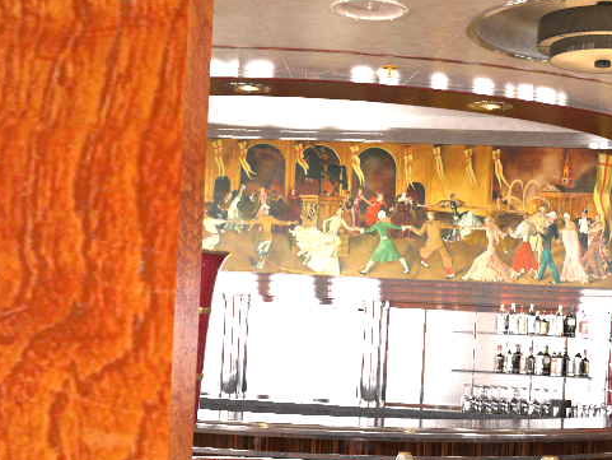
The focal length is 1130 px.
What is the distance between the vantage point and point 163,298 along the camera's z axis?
158cm

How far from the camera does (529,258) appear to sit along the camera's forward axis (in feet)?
35.4

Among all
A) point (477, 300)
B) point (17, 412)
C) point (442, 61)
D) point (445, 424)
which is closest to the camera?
point (17, 412)

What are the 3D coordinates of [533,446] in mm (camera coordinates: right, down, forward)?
(1756, 1665, 8515)

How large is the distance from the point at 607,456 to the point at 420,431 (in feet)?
6.34

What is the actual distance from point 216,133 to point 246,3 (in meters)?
4.73

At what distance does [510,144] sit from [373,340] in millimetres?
2313

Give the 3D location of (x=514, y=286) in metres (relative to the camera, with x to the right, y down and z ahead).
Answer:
(2.01, 0.54, 10.74)

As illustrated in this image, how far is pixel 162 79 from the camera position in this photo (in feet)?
5.25

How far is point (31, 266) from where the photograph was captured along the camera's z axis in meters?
1.59

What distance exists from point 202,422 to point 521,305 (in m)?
3.94

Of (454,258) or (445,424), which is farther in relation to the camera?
(454,258)

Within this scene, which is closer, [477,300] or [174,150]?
[174,150]

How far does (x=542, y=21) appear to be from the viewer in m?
6.77

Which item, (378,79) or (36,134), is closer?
(36,134)

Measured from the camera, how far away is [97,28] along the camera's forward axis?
1610mm

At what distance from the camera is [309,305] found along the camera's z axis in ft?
37.2

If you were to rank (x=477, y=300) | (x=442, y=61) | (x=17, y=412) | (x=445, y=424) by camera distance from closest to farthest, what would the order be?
(x=17, y=412)
(x=442, y=61)
(x=445, y=424)
(x=477, y=300)

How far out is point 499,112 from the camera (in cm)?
921

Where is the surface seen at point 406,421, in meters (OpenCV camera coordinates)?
(0.77, 1.46, 8.55)

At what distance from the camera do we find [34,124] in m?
1.60

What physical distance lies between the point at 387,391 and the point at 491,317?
1.27m

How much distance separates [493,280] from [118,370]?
9485mm
